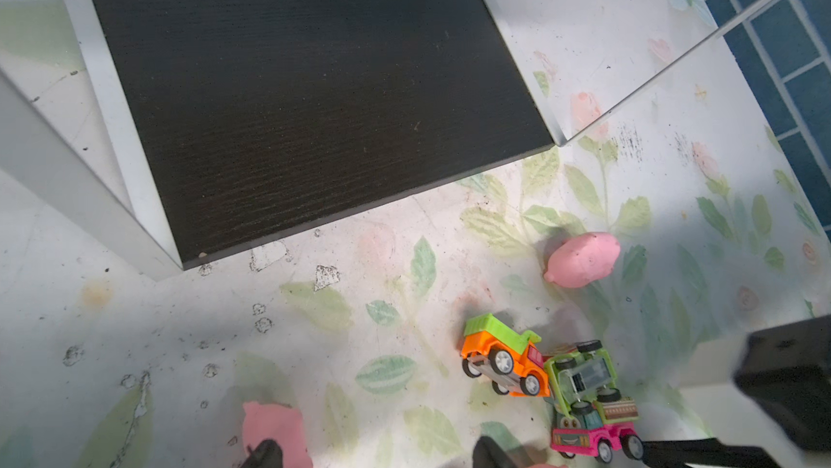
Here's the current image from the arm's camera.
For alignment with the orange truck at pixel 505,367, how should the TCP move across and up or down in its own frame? It's 2.8 inches to the right and 1.6 inches down.
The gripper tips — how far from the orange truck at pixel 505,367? Close to 4.2 inches.
